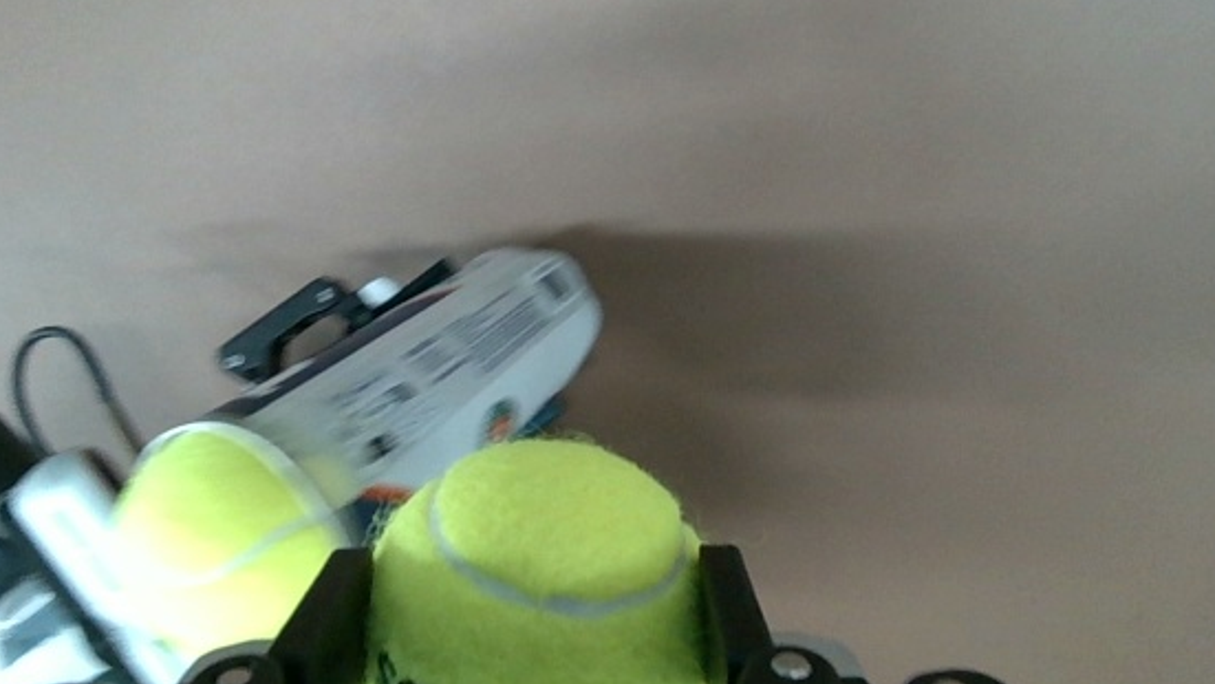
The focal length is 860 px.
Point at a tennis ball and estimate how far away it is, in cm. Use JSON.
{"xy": [534, 640], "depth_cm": 12.3}
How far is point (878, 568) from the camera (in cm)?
41.2
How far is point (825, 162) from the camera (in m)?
0.358
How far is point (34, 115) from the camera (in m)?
0.540
